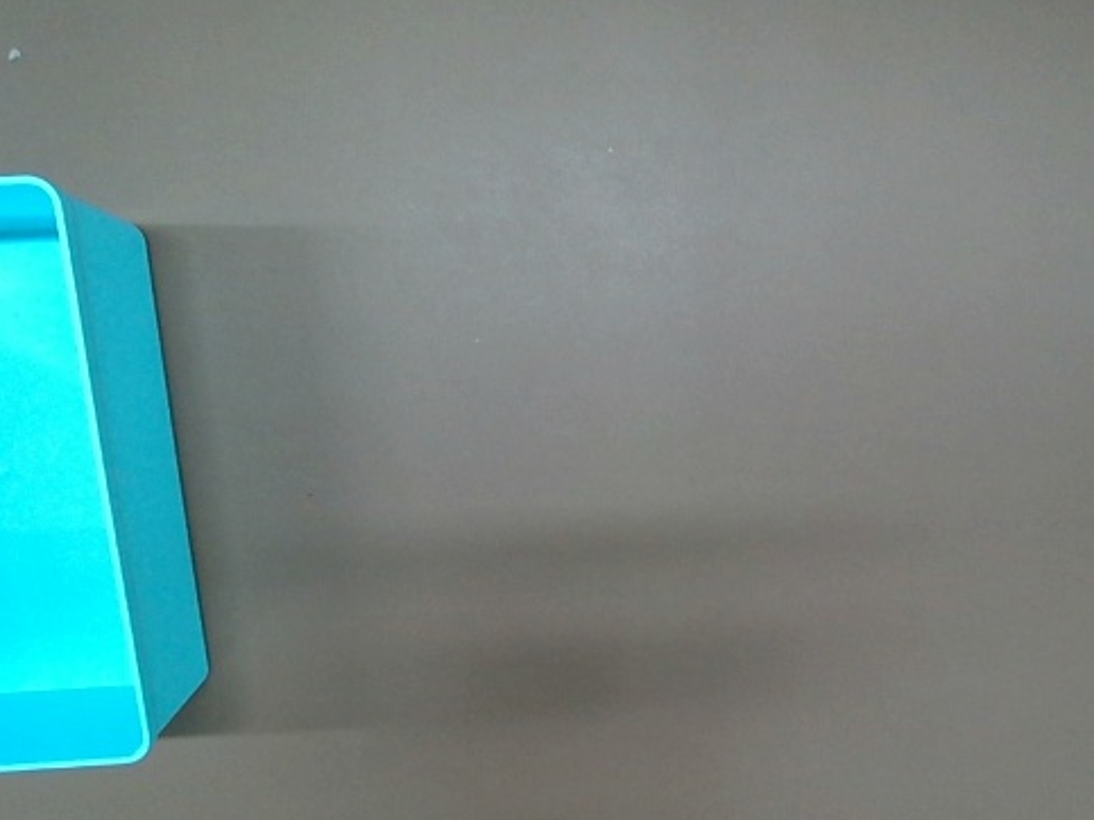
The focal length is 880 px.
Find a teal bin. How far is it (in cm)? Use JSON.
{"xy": [60, 628], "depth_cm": 58.9}
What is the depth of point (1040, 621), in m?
0.627
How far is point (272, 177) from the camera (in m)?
0.539
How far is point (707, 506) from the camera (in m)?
0.597
